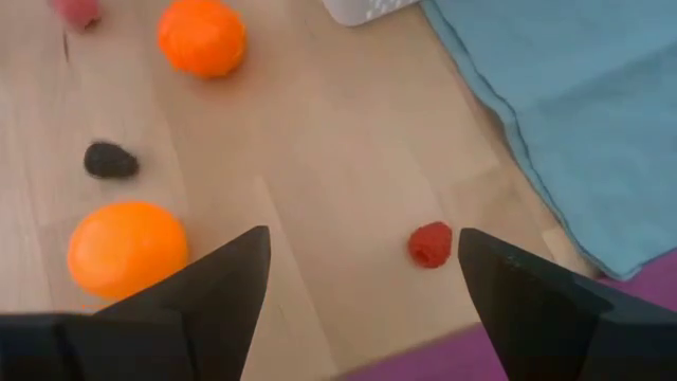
Prompt: In which lateral direction, left or right, does the small red berry sit relative to the gripper?
[A] left
[B] right
Response: [B] right

Prompt: How far must I push the gripper forward so the fingertips line up with the small red berry?
[A] 27.9 centimetres
[B] 6.9 centimetres
[C] 13.9 centimetres
[D] 3.4 centimetres
Response: [B] 6.9 centimetres

